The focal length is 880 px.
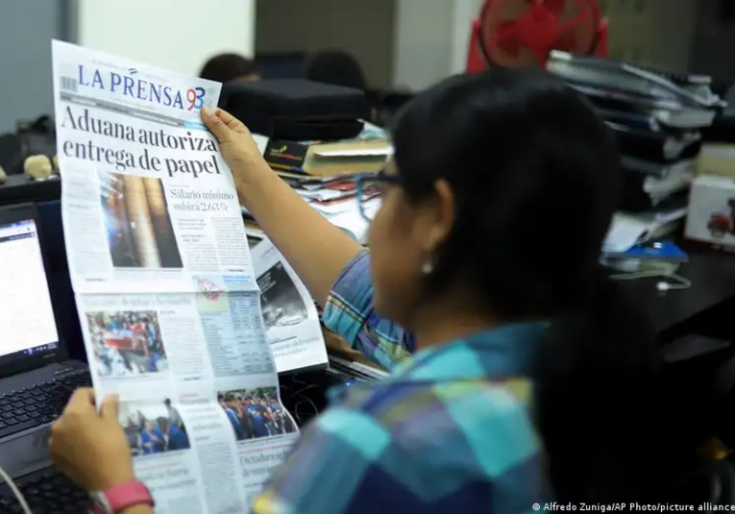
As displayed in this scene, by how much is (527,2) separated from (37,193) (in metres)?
1.53

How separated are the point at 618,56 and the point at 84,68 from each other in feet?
12.0

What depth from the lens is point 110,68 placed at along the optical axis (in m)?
1.03

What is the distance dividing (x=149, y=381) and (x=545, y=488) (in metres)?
0.43

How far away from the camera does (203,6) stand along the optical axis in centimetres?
346

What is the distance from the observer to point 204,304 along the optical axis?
40.9 inches

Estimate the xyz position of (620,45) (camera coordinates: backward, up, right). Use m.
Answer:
(-4.30, 1.03, 1.23)

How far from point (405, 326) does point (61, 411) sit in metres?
0.54

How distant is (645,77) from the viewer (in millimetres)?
2105

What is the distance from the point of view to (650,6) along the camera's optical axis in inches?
169

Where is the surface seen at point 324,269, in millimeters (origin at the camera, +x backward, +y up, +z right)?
(-1253, -18, -61)

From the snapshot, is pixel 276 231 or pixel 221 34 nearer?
pixel 276 231

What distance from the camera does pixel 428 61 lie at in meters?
4.86

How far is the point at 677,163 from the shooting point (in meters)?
2.14

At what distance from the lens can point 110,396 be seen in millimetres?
914

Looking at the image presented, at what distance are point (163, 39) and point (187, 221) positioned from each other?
2.51 meters

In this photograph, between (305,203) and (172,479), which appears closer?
(172,479)

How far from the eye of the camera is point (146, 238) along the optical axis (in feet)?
3.32

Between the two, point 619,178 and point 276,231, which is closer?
point 619,178

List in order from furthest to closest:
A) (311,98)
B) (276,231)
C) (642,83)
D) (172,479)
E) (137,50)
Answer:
(137,50)
(642,83)
(311,98)
(276,231)
(172,479)

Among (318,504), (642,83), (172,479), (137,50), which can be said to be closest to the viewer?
(318,504)

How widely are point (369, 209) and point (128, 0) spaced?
7.03 feet

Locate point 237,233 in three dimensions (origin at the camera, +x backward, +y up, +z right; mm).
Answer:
(-1113, 29, -164)
